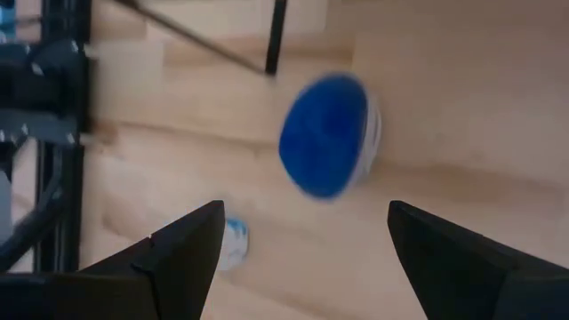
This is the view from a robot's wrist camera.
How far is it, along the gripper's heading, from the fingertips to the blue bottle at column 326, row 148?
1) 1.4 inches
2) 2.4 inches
1
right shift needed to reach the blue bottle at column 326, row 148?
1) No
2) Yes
2
